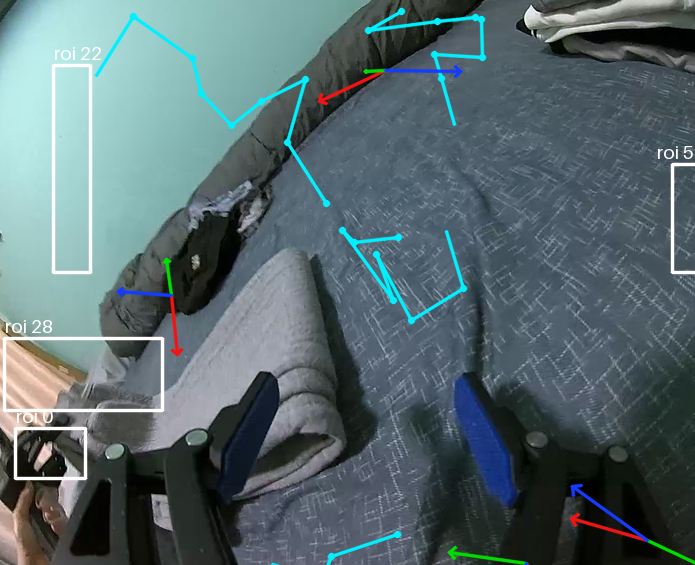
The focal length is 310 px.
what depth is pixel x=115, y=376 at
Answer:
In this image, the depth of pixel x=115, y=376 is roughly 1047 mm.
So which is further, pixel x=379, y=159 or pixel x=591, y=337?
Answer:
Comparing pixel x=379, y=159 with pixel x=591, y=337, the object at greater depth is pixel x=379, y=159.
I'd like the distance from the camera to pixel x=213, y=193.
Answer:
Pixel x=213, y=193 is at a depth of 807 mm.
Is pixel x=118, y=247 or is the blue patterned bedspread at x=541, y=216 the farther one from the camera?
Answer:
Of pixel x=118, y=247 and the blue patterned bedspread at x=541, y=216, the more distant from the viewpoint is pixel x=118, y=247.
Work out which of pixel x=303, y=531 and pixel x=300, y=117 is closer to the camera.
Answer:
Checking pixel x=303, y=531 against pixel x=300, y=117, the one with less depth is pixel x=303, y=531.
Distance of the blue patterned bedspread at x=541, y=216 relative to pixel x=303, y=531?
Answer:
The real-world distance between pixel x=303, y=531 and the blue patterned bedspread at x=541, y=216 is approximately 257 mm.
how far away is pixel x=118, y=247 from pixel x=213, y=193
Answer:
Between pixel x=213, y=193 and pixel x=118, y=247, the distance is 744 mm.
